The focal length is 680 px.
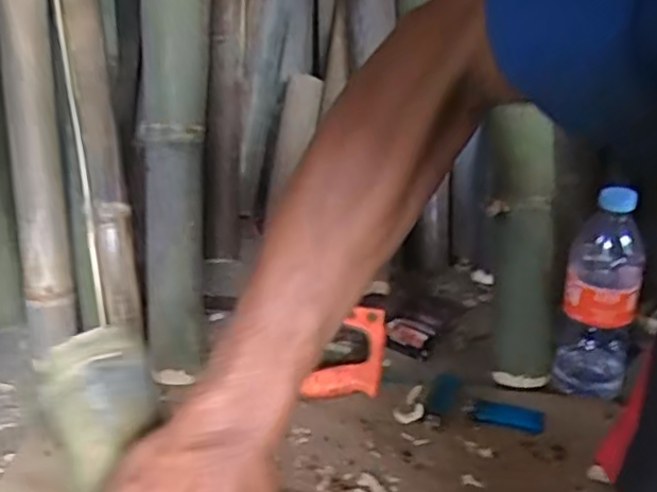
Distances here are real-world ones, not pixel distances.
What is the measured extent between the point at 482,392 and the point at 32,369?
1.671 feet

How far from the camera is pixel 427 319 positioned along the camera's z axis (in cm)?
87.0

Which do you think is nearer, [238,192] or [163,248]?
[163,248]

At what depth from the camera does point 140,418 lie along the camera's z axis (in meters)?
0.386

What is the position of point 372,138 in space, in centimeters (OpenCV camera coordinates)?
(2.3, -5.8, 36.7)

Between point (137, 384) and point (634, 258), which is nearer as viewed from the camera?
point (137, 384)

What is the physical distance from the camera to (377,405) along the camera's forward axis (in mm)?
739

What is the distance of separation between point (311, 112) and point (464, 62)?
76.4cm

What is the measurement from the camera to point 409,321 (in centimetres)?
85.1

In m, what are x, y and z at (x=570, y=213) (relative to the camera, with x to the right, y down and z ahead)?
(0.306, -0.041, 0.885)

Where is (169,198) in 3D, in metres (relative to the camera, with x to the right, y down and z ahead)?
(-0.174, -0.052, 0.739)

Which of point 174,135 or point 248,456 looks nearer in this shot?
point 248,456

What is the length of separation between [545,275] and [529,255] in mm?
30

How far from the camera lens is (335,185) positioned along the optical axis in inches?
14.69

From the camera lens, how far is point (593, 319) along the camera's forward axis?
70.1cm

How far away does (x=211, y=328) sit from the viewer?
0.898m

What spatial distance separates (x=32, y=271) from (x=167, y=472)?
500 mm

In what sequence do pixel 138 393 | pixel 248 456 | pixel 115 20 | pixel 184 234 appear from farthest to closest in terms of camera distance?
pixel 115 20 → pixel 184 234 → pixel 138 393 → pixel 248 456

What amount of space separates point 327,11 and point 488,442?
731 mm

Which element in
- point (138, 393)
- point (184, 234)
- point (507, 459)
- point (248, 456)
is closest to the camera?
point (248, 456)

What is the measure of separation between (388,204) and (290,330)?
0.282 ft

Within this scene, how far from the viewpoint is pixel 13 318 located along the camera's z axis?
831 millimetres

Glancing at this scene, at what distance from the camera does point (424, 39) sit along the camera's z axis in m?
0.367
